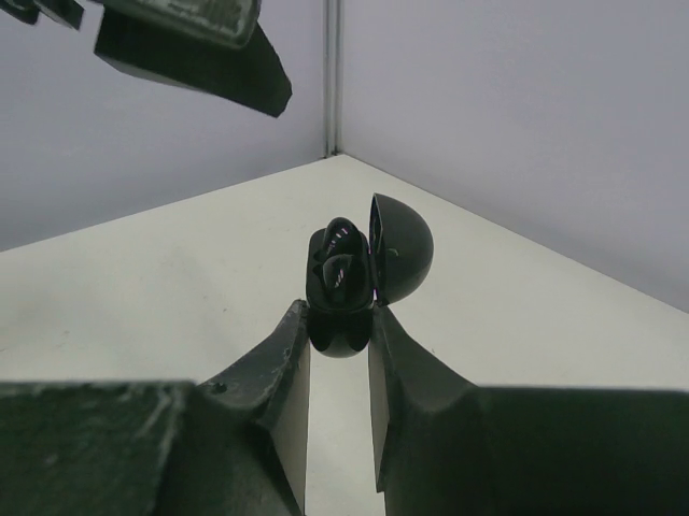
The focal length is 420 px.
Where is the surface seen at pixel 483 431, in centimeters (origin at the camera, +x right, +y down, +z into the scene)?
(1.4, 1.7, 4.2)

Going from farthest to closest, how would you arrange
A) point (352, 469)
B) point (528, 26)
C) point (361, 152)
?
1. point (361, 152)
2. point (528, 26)
3. point (352, 469)

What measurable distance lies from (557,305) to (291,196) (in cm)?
43.8

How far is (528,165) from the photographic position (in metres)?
0.615

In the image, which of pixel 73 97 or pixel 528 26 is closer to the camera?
pixel 528 26

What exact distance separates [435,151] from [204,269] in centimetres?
44.2

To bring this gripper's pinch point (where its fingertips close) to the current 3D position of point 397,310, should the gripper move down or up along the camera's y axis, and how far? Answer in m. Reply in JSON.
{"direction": "down", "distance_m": 0.039}

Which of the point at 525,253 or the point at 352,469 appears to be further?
the point at 525,253

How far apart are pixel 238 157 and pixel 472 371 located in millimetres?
608

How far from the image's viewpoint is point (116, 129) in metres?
0.655

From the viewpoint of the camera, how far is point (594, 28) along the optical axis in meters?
0.494

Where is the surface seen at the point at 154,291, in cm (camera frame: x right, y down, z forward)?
(-22.9, 3.7, 49.8)

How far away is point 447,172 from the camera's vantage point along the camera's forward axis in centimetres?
73.0

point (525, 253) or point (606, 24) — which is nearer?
point (606, 24)

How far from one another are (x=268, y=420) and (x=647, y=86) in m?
0.590

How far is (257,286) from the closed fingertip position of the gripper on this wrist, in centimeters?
37.9

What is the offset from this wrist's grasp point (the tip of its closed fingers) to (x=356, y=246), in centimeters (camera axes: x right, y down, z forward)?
(0.5, -2.2, -1.2)

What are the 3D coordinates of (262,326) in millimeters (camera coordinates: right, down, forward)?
(-92, 71, 457)

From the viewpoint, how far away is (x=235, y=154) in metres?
0.809

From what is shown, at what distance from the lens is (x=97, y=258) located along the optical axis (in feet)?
1.792

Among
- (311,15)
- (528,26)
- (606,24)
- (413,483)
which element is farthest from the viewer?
(311,15)

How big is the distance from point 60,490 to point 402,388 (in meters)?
0.057

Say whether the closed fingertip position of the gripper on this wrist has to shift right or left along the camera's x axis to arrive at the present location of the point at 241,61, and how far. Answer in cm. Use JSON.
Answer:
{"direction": "left", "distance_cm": 3.6}

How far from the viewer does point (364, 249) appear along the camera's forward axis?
136 mm

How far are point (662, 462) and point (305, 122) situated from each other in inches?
35.71

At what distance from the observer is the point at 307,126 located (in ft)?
2.900

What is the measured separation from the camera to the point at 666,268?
52.3cm
